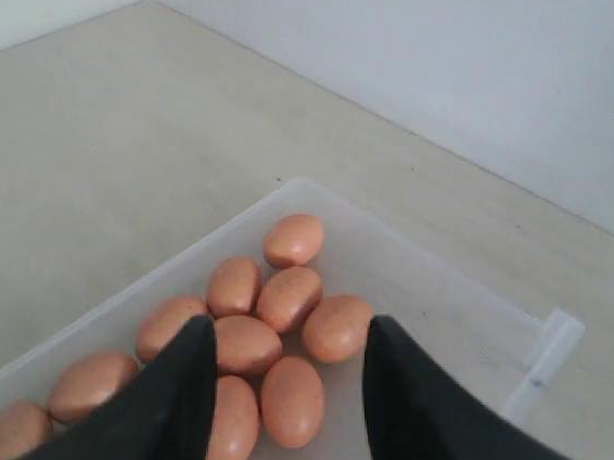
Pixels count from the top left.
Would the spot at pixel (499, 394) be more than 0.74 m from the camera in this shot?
No

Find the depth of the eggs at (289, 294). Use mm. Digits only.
395

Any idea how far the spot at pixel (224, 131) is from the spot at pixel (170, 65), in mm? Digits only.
173

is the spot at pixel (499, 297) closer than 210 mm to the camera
No

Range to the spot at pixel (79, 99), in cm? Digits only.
65.5

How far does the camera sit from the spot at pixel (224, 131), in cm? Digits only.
61.5

